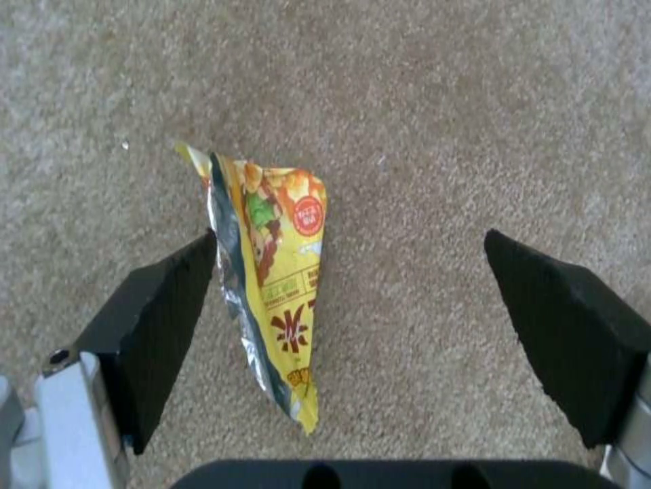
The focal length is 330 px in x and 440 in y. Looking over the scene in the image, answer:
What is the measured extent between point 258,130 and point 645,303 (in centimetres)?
24.5

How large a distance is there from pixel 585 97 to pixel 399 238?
0.14 meters

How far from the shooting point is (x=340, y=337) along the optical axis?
0.574 ft

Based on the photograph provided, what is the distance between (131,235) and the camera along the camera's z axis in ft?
0.54

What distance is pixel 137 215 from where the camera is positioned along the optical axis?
0.17 meters

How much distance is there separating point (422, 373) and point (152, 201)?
0.16 m

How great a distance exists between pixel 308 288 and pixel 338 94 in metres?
0.08

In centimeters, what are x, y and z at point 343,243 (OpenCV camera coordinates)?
(1.0, -0.1, 17.8)

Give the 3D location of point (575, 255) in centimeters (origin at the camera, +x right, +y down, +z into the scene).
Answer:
(15.0, 0.4, 19.5)

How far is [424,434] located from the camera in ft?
0.58

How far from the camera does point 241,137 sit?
174 mm

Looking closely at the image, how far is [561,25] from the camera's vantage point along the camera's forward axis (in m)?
0.20

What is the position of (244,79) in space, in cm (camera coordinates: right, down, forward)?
(-4.4, -6.7, 17.6)

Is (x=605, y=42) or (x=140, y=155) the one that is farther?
(x=605, y=42)

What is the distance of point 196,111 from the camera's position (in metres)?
0.17

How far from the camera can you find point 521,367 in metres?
0.19

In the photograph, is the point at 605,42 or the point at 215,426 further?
the point at 605,42

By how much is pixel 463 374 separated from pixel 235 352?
12.5 centimetres

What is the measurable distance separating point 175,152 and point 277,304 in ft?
0.26

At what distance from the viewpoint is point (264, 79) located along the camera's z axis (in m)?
0.18
